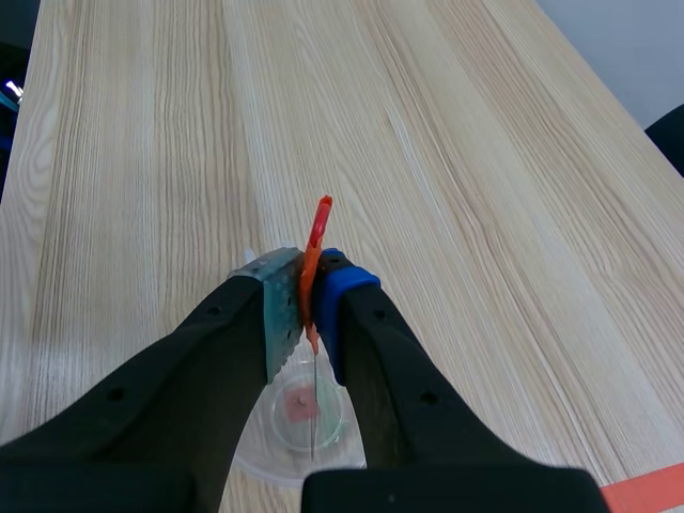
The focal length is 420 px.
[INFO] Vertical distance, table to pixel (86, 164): 0.0 inches
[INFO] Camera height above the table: 11.1 inches
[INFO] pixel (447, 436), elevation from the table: 8.6 inches
